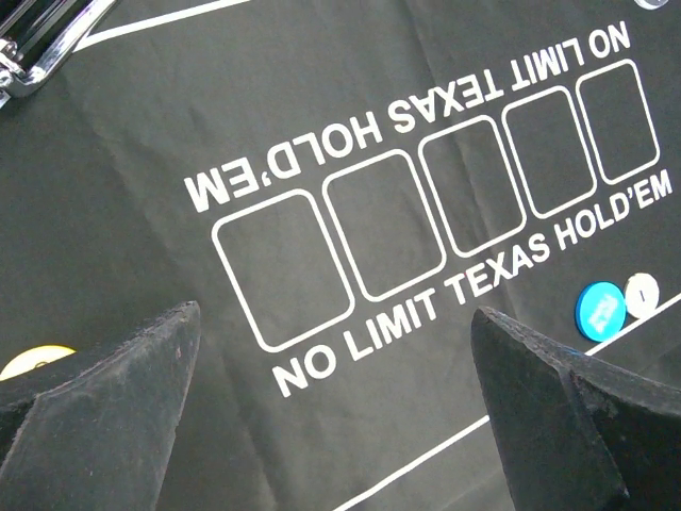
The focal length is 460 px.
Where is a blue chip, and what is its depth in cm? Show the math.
Location: (601, 309)
Edges: (601, 282), (601, 342)
Apparent size = 342 - 282 = 60 px
Actual size ≈ 5.0 cm
Depth = focal length · actual size / apparent size = 460 · 5.0 / 60 = 38.3 cm
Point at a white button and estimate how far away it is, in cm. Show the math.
Location: (642, 287)
Edges: (642, 274), (642, 317)
Apparent size = 317 - 274 = 43 px
Actual size ≈ 3.9 cm
Depth = focal length · actual size / apparent size = 460 · 3.9 / 43 = 41.7 cm
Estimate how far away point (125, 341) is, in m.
0.108
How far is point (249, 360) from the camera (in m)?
0.300
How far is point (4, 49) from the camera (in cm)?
22.1
